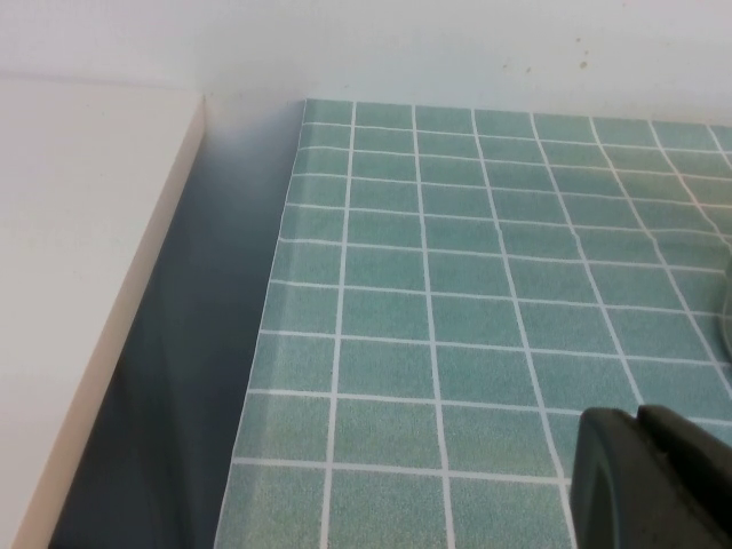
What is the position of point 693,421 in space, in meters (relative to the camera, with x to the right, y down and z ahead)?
(0.158, 0.066, 0.331)

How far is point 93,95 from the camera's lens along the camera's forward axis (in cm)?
55.4

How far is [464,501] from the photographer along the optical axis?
11.17 inches

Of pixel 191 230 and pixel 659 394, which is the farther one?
pixel 191 230

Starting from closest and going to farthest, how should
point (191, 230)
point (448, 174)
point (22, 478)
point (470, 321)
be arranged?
1. point (22, 478)
2. point (470, 321)
3. point (448, 174)
4. point (191, 230)

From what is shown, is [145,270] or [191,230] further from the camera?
[191,230]

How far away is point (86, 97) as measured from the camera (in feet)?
1.802

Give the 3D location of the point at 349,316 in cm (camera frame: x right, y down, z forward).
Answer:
(-0.6, 1.8, 36.9)

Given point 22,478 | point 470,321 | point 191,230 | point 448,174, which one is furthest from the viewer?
point 191,230

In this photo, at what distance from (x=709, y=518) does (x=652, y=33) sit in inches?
22.29

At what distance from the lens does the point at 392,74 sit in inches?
22.43

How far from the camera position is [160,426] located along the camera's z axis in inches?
30.92

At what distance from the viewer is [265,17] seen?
0.536 metres

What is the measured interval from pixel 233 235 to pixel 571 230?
0.321 metres

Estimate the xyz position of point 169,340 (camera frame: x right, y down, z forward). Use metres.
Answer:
(-0.198, 0.059, 0.718)

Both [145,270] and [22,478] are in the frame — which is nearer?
[22,478]

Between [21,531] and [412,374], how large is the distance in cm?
17.8

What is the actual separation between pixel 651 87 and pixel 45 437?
0.531m

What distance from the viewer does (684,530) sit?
0.243ft

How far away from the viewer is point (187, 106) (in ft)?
1.815

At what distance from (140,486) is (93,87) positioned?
0.488 m

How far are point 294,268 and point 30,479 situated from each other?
0.575 feet

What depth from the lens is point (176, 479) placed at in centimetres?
84.0
